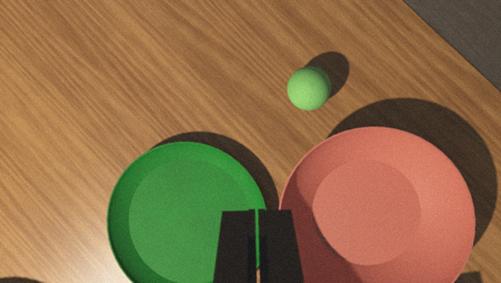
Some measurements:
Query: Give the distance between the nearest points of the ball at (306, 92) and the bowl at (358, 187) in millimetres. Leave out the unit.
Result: 32
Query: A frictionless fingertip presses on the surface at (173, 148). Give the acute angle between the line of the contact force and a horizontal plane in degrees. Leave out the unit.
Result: 47
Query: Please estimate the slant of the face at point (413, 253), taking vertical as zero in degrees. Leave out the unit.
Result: 47
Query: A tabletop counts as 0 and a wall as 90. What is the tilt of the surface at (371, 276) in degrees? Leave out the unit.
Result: 45
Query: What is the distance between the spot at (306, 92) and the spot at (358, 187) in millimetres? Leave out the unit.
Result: 105
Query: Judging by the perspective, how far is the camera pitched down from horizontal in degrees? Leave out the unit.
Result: 83
